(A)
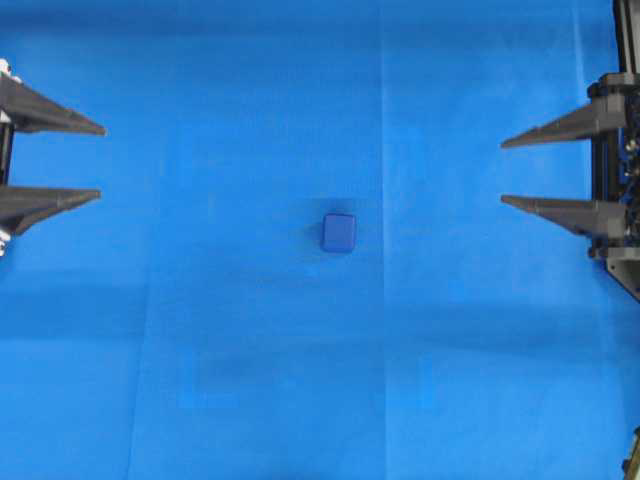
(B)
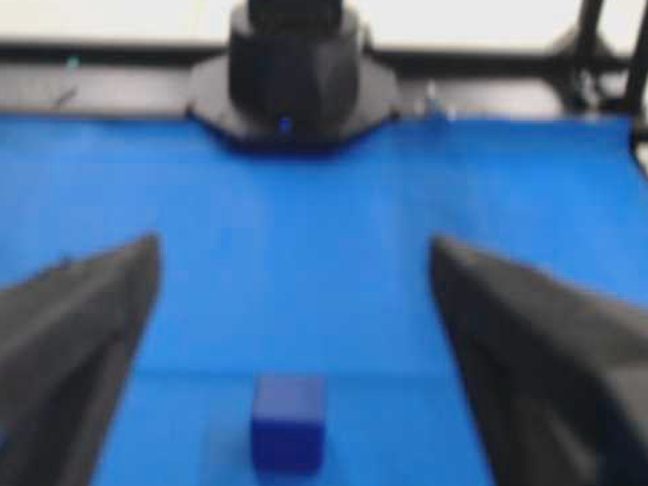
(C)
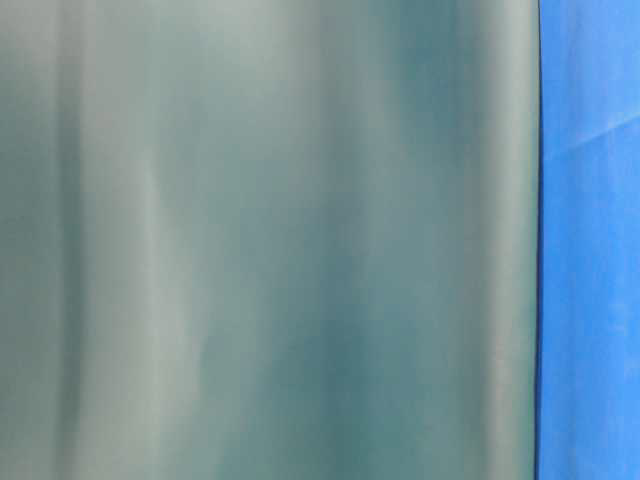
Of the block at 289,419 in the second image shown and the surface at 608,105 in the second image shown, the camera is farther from the surface at 608,105 in the second image shown.
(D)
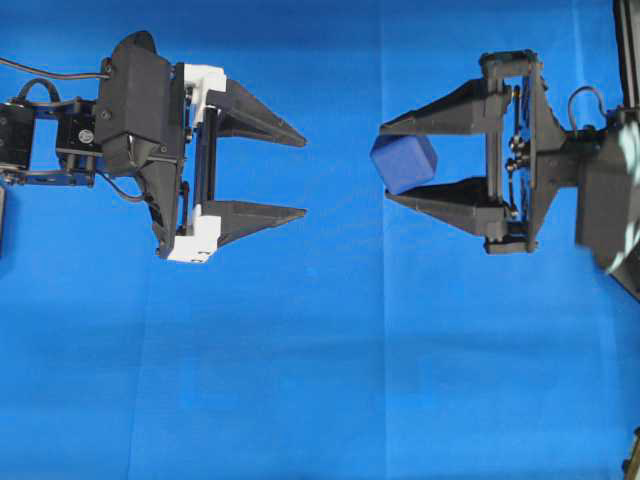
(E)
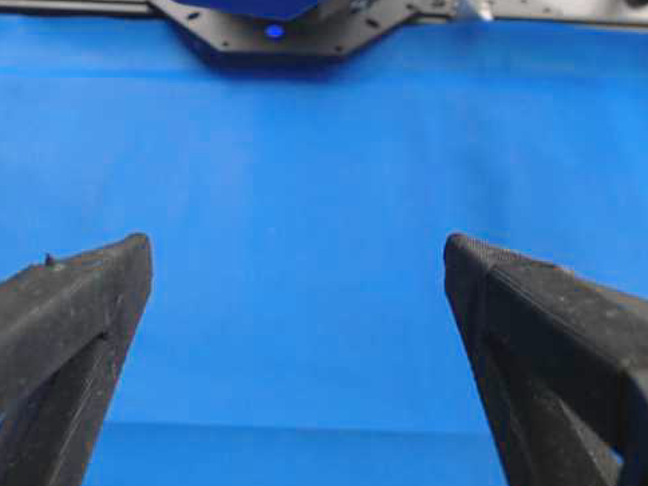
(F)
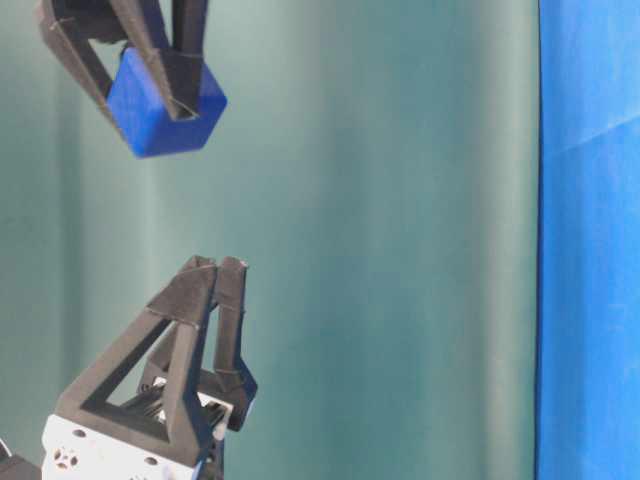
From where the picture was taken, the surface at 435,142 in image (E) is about 55.6 centimeters away.
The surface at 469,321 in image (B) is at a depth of 14.2 centimeters.
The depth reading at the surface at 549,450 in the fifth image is 12.9 centimeters.
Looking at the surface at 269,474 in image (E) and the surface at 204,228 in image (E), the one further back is the surface at 204,228 in image (E).
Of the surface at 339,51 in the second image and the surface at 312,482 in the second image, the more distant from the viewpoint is the surface at 339,51 in the second image.
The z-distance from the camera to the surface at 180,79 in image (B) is 86.1 centimeters.
